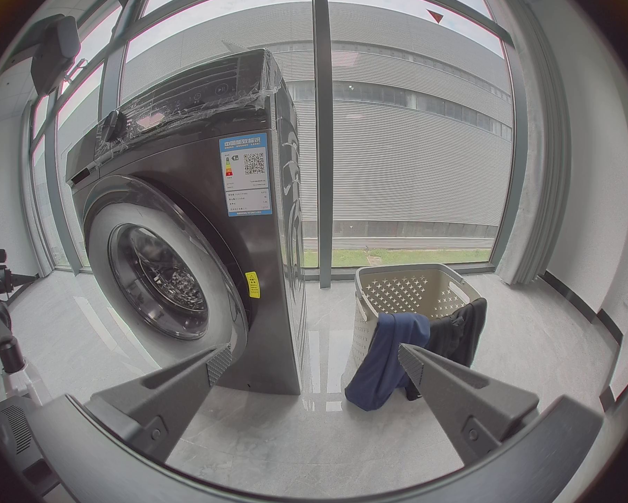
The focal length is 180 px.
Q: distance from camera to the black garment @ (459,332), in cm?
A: Somewhere near 37.4 cm.
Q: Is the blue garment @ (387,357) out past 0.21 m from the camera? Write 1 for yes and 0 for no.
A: 1
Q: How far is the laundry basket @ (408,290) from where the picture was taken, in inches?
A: It's roughly 25.5 in from the lens.
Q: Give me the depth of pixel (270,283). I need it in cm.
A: Roughly 29.7 cm from the viewpoint.
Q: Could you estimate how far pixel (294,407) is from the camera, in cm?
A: The camera is 47.0 cm from pixel (294,407).
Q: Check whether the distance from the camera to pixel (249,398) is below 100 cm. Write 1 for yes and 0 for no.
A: 1
